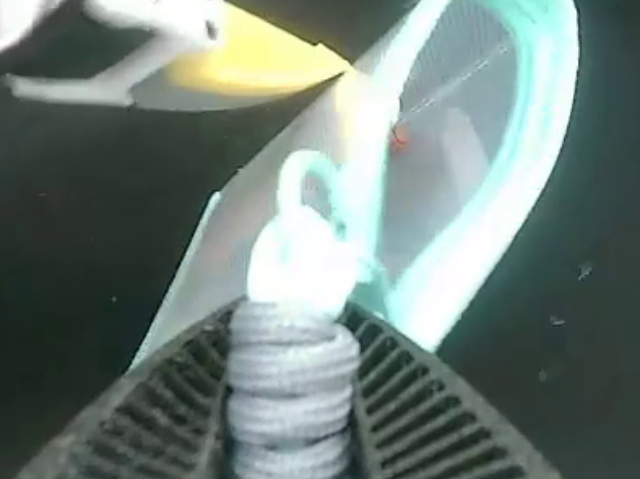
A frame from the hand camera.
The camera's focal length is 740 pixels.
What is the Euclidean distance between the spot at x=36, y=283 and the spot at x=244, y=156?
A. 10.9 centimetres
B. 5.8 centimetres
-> A. 10.9 centimetres
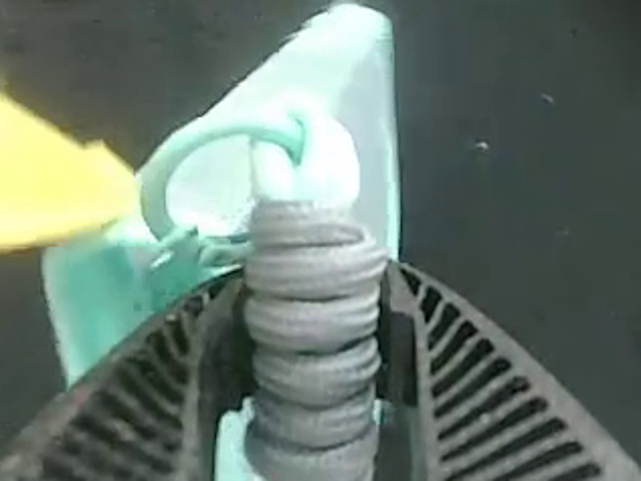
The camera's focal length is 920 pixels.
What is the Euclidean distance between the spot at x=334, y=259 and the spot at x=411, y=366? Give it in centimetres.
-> 1.7 centimetres
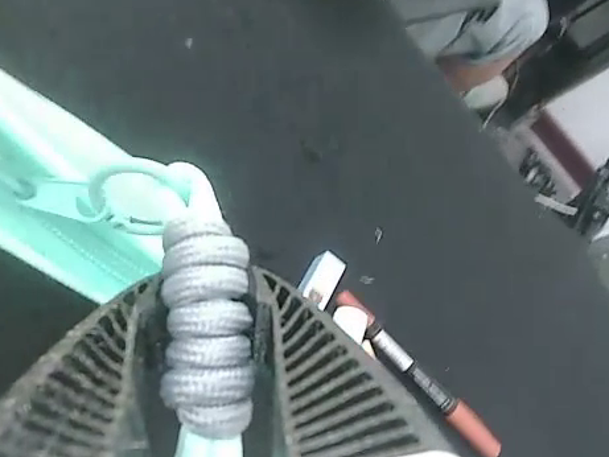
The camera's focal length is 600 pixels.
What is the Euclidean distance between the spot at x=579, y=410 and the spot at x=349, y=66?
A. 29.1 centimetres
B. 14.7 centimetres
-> A. 29.1 centimetres
